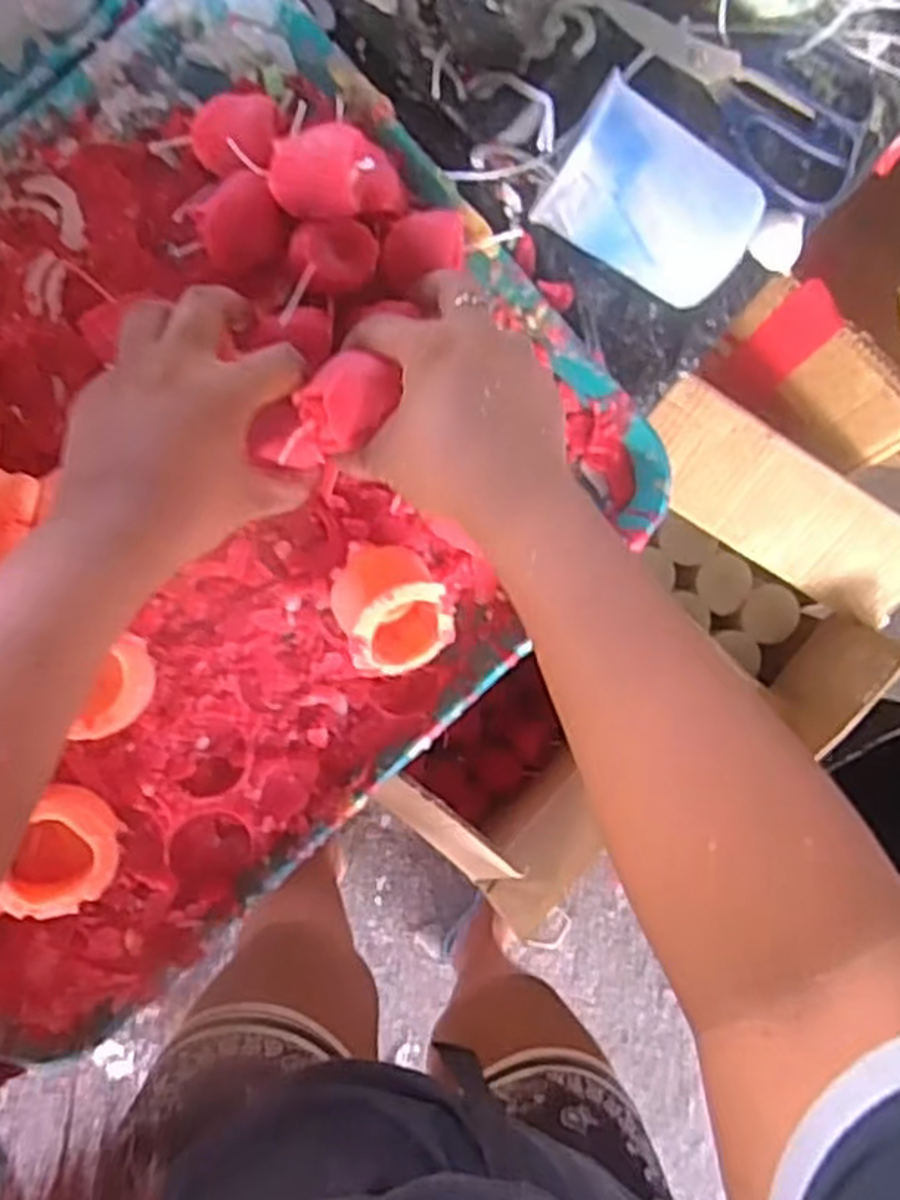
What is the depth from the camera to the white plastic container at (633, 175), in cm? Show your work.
Edges: (572, 145), (746, 251)
Physical span parallel to the image plane ≈ 10.2 cm
Span in pixels = sqrt((746 - 572)^2 + (251 - 145)^2) = 204 px
Focal length ≈ 910 px
Depth = focal length * physical span / span in pixels = 910 * 10.2 / 204 = 45.5 cm
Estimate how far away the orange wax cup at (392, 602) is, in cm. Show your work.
Edges: (392, 545), (392, 676)
Physical span parallel to the image plane ≈ 6.4 cm
Span in pixels = 676 - 545 = 131 px
Depth = focal length * physical span / span in pixels = 910 * 6.4 / 131 = 44.5 cm
